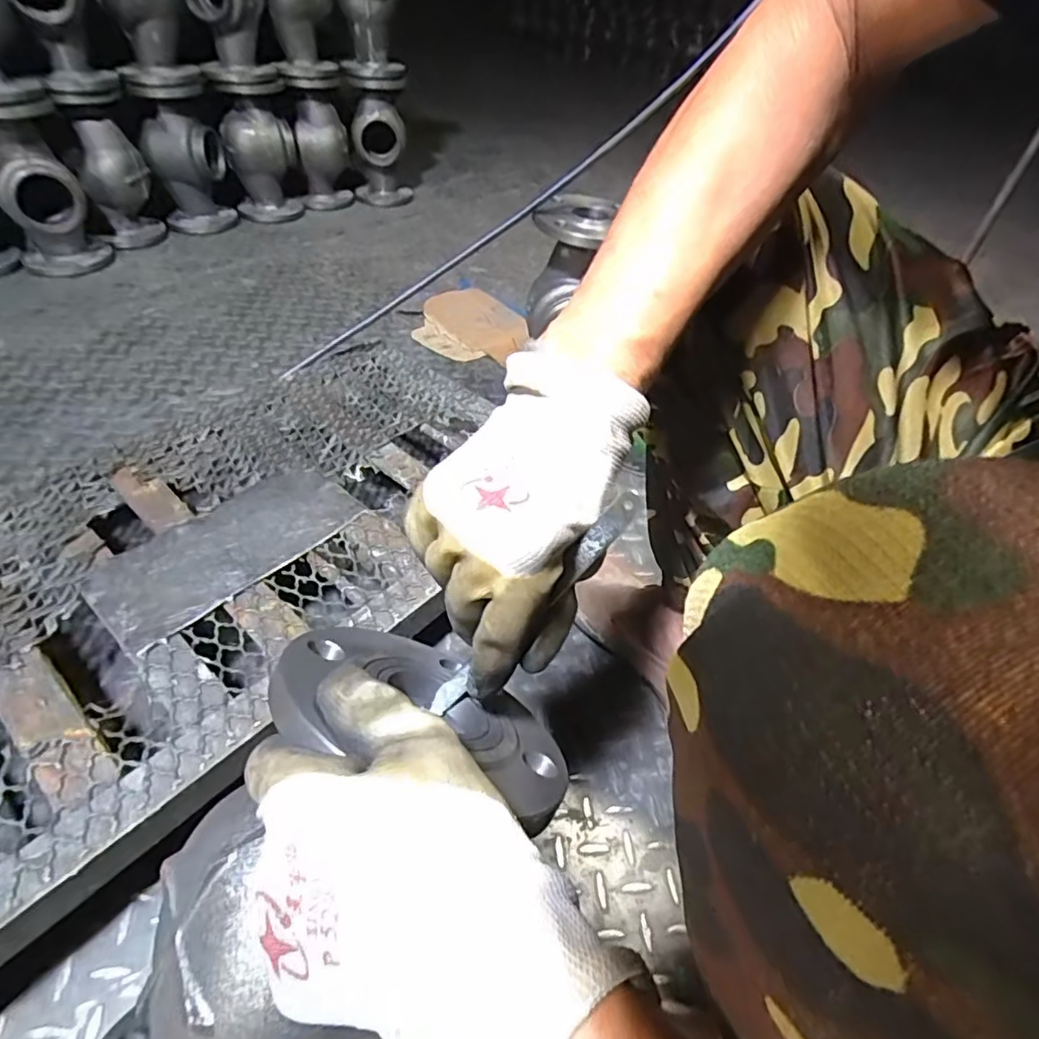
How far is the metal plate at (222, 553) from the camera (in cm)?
57.2
